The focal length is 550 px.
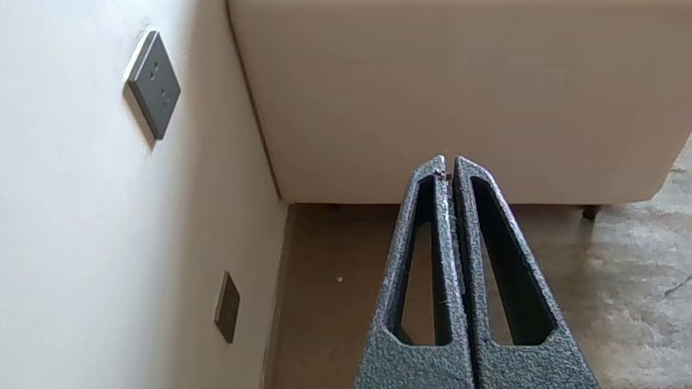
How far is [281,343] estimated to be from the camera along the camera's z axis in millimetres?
1205

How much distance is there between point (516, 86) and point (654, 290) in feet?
2.095

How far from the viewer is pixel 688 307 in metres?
1.169

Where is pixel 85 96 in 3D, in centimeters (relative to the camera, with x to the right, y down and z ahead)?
(-21.7, -8.1, 48.6)

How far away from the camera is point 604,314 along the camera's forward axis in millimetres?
1177

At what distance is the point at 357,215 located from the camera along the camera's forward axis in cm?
140.6

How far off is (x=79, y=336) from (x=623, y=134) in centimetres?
96.1

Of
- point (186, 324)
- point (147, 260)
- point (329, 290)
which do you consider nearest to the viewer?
point (147, 260)

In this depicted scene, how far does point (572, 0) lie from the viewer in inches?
31.99

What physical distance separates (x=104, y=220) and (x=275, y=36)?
1.597 ft

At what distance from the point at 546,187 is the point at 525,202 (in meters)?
0.063

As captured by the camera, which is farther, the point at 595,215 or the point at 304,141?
the point at 595,215

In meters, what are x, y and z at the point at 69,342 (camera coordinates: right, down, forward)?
(-0.220, 0.119, 0.461)

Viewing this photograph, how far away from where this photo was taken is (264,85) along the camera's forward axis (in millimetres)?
987

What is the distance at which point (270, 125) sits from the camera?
106.0 cm

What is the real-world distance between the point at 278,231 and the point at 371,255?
9.26 inches

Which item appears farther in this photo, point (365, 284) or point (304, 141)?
point (365, 284)

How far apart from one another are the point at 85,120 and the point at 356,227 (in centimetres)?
94.2

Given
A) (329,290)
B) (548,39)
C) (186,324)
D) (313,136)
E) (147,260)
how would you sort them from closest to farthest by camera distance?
(147,260) → (186,324) → (548,39) → (313,136) → (329,290)

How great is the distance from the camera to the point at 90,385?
0.490 meters

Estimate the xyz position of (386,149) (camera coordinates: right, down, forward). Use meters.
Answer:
(0.081, -0.088, 1.091)

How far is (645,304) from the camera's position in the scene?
1.182 m
